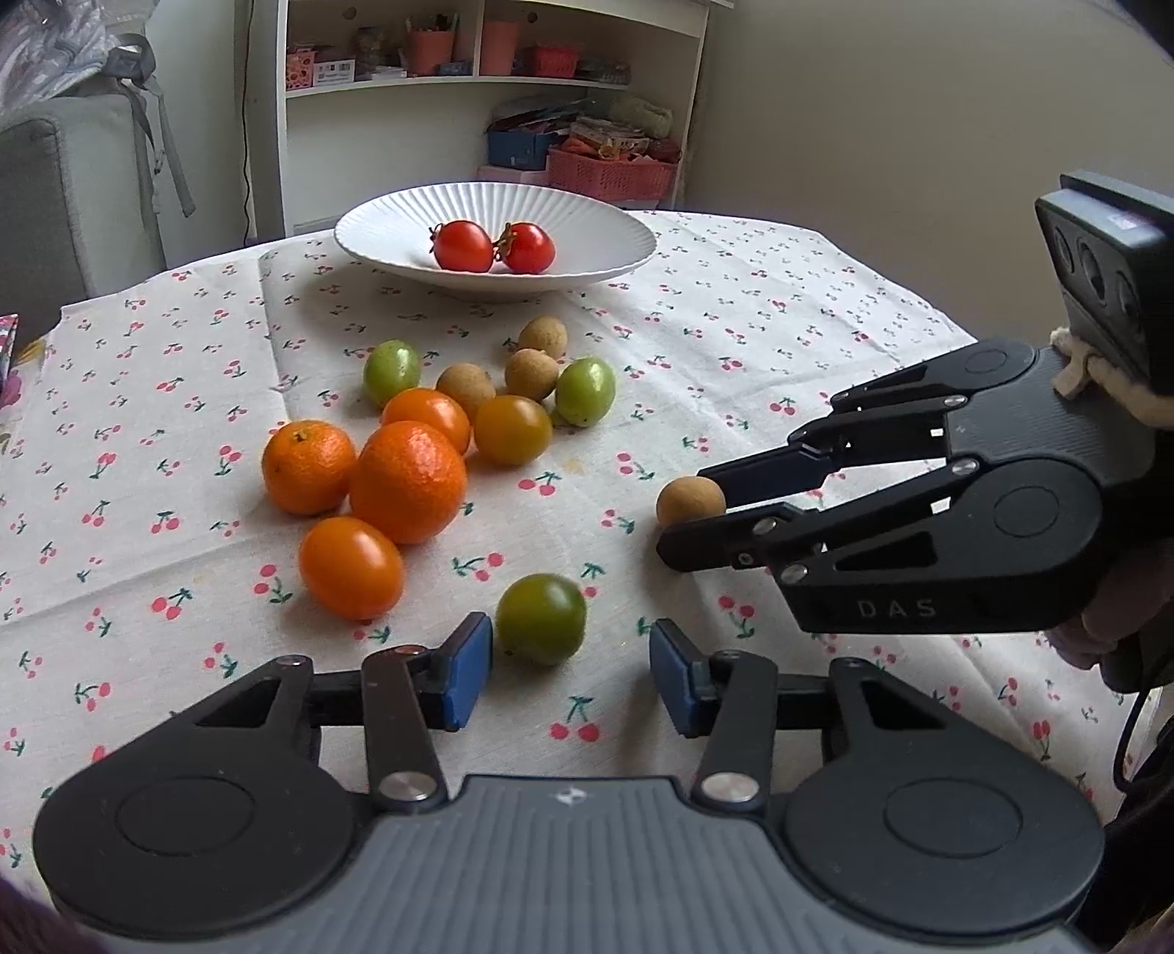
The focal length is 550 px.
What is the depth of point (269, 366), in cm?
25.8
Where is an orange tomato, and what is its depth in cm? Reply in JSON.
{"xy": [352, 568], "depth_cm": 15.3}
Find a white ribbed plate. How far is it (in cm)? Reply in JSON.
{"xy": [601, 243], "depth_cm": 35.7}
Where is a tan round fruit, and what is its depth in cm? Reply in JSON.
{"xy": [687, 498], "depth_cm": 19.0}
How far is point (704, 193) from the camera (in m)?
1.25
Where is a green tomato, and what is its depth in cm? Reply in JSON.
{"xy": [540, 624], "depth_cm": 15.1}
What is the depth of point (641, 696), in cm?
16.0
